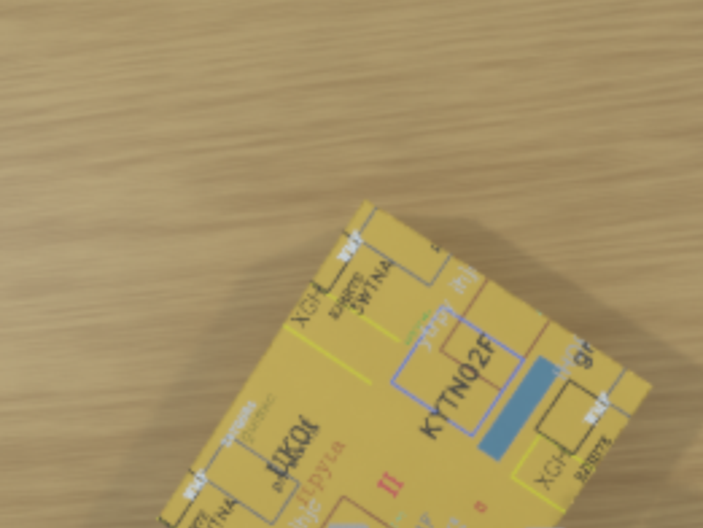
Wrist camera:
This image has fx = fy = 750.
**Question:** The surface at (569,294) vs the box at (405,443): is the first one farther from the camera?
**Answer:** yes

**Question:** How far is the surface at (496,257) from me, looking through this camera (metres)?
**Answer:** about 0.263 metres

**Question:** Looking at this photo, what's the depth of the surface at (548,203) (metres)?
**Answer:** about 0.262 metres

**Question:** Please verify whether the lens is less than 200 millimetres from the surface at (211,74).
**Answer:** no

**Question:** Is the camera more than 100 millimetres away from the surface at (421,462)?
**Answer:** yes

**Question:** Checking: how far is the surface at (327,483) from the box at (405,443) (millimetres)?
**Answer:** about 27 millimetres

